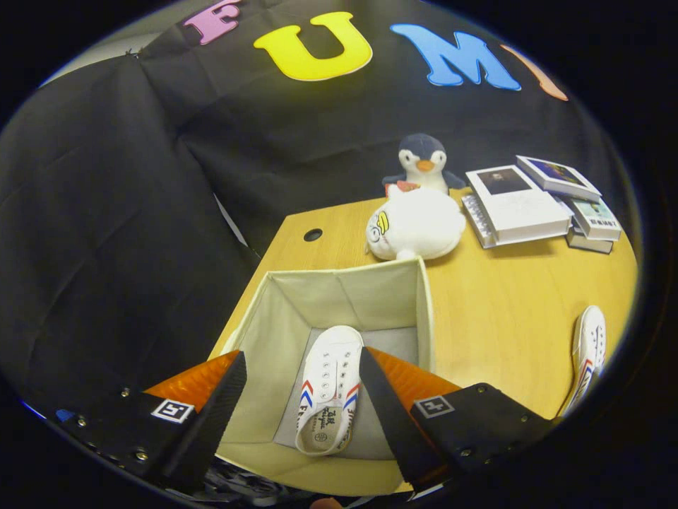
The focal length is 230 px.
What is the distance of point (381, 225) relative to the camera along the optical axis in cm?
44.5

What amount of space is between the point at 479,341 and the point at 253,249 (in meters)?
1.054

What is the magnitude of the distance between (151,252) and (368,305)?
0.745 m

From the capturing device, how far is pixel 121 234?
0.499 metres

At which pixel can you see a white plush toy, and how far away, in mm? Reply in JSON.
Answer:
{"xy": [416, 226], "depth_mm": 392}

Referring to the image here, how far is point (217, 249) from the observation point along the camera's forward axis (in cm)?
83.4

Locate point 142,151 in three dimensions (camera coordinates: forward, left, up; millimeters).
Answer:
(519, 671, 443)

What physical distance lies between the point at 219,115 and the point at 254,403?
3.058ft

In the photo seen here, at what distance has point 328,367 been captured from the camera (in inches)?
10.41

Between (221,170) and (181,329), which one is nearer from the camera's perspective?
(181,329)

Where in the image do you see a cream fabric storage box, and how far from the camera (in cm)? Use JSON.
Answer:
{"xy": [295, 297], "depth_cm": 30.5}

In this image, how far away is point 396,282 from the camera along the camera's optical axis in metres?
0.256

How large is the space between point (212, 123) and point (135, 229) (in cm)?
51.9

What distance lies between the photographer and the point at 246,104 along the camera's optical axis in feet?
1.892

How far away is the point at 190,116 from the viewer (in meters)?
0.593

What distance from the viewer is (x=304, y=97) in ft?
1.819

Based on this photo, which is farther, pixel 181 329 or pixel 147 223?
pixel 181 329

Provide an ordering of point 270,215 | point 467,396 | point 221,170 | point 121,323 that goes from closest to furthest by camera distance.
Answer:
point 467,396 < point 121,323 < point 221,170 < point 270,215

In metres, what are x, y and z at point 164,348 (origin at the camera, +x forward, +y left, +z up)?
(0.608, 0.631, -0.400)

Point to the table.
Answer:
[499,304]

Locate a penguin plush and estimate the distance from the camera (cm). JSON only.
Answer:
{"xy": [422, 162], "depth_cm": 42.9}
